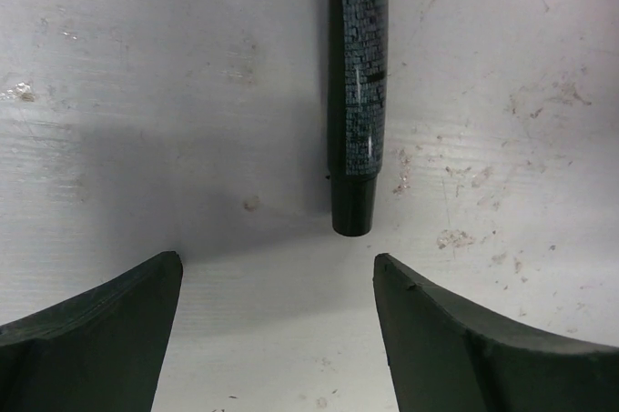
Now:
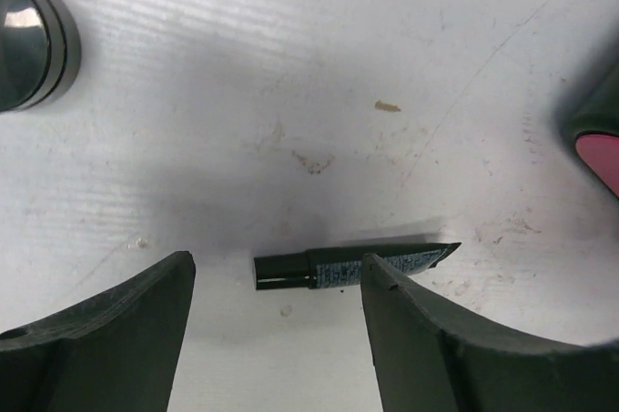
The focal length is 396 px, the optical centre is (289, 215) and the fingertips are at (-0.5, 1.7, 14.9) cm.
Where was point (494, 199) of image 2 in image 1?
[544, 51]
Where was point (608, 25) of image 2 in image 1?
out of view
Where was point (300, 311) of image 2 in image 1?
[268, 203]
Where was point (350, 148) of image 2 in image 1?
out of view
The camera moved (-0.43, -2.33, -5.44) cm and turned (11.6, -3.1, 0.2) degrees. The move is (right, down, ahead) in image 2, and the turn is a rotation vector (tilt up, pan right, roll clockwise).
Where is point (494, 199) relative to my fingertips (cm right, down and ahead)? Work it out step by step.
Same point in image 1: (544, 51)
Lens distortion: small
Corrected for the turn = (544, 51) rotated by (-11.6, 3.1, -0.2) degrees = (558, 134)
Shift in y = 134 - 199 = -65 px
Pixels from centre = 134 - 215 = -81 px
Depth = (focal length * move down - pixels from centre * move ahead) / shift = (396 * (-2.33) - (-81) * (-5.44)) / (-65) = (-922.68 - 440.64) / (-65) = -1363.32 / (-65) = 21.0 cm
Right of the camera ≈ 11.1 cm
Down from the camera ≈ -0.8 cm
Offset = (right, down, depth) - fingertips = (11.1, -0.8, 21.0) - (-0.5, 1.7, 14.9) = (11.6, -2.5, 6.1) cm
Between the fingers? no
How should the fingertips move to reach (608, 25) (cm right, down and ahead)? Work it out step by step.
Same point in image 1: out of view, so can't triangulate
Depth ≈ 18.2 cm
Right of the camera ≈ 14.9 cm
Down from the camera ≈ -8.8 cm
Offset = (right, down, depth) - fingertips = (14.9, -8.8, 18.2) - (-0.5, 1.7, 14.9) = (15.4, -10.5, 3.3) cm
Between the fingers? no
